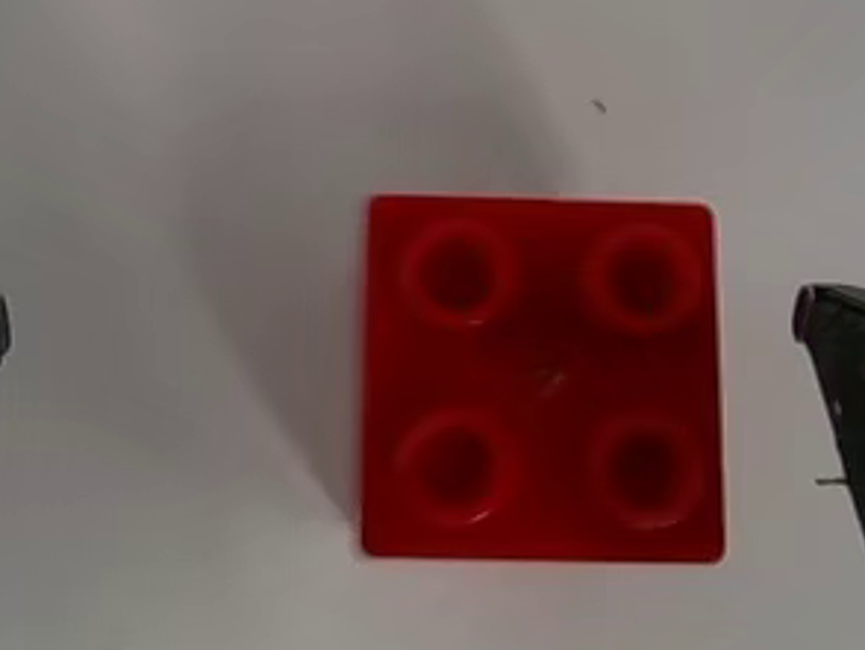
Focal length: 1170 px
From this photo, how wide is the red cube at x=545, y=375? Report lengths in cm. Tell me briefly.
In reality, the red cube at x=545, y=375 is 3.2 cm wide.
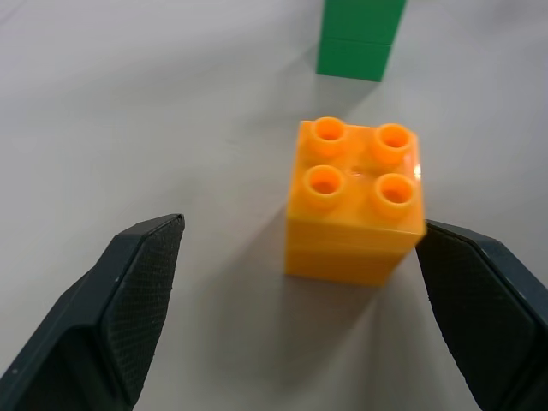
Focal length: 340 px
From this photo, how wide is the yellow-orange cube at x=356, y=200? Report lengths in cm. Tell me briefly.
In reality, the yellow-orange cube at x=356, y=200 is 3.0 cm wide.
